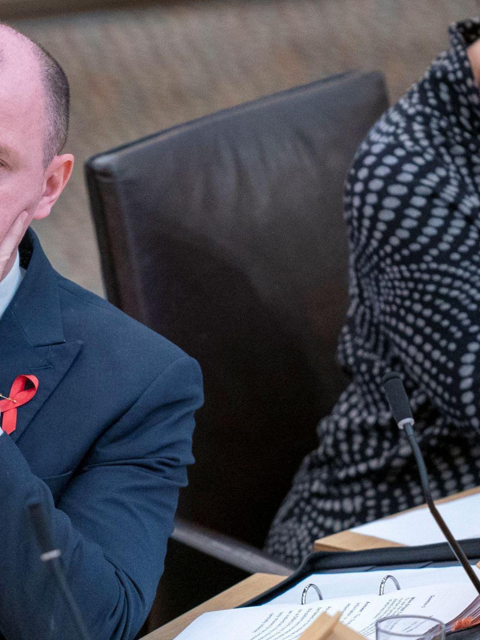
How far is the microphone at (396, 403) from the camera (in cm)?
600.4
